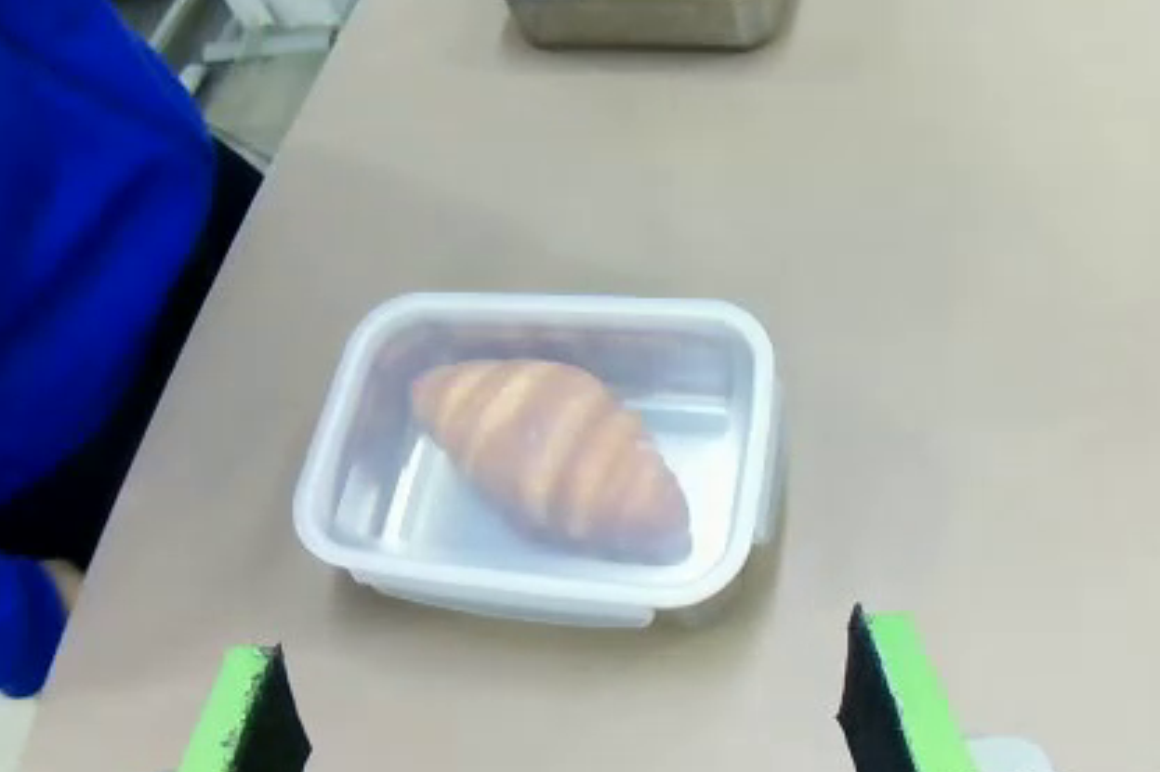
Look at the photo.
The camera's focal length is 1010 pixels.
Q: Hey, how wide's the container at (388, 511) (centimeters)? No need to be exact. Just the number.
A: 14
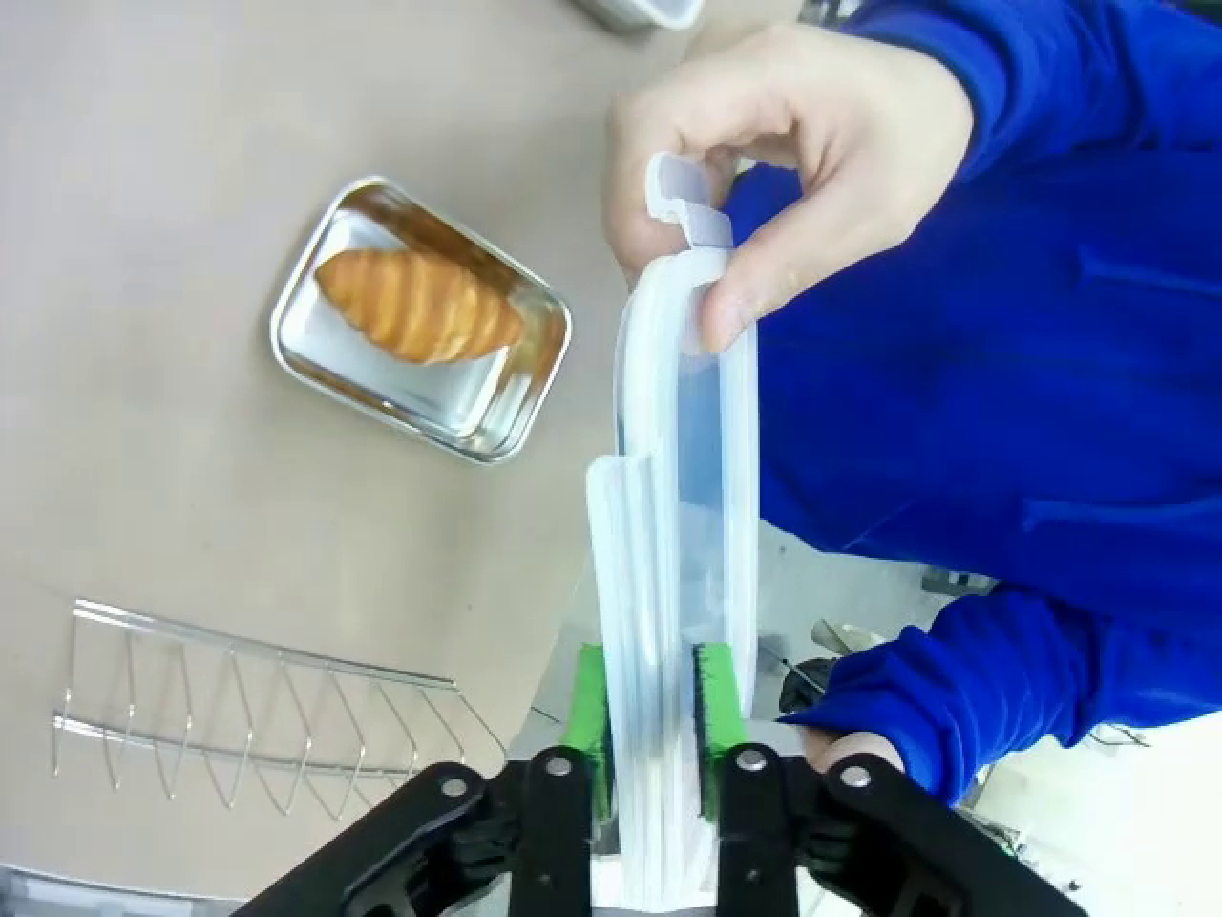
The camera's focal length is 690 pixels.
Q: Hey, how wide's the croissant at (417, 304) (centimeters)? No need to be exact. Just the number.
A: 7
